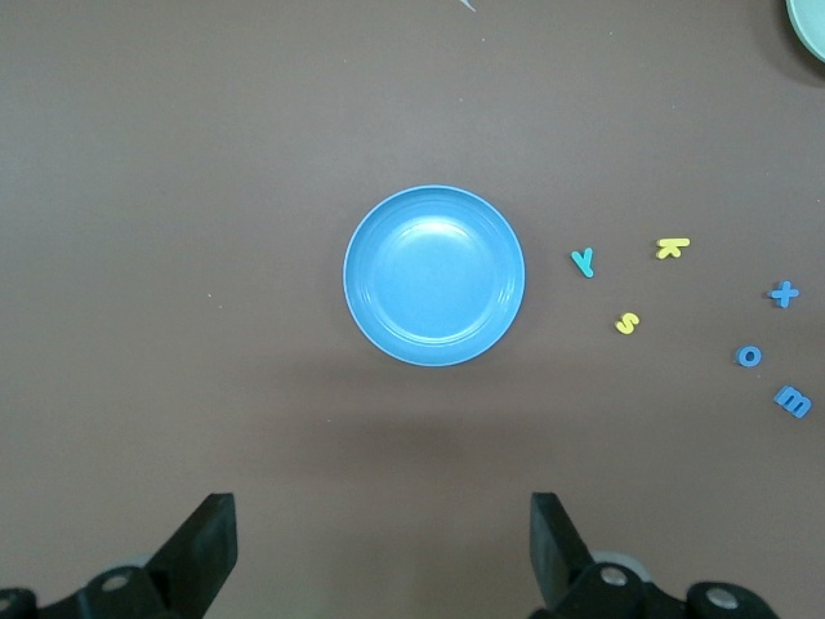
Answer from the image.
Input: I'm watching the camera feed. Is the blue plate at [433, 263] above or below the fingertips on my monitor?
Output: above
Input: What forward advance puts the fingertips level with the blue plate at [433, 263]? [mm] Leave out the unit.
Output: 406
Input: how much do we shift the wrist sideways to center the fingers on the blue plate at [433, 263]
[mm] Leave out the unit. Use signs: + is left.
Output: -29
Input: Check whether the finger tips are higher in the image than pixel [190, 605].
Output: yes
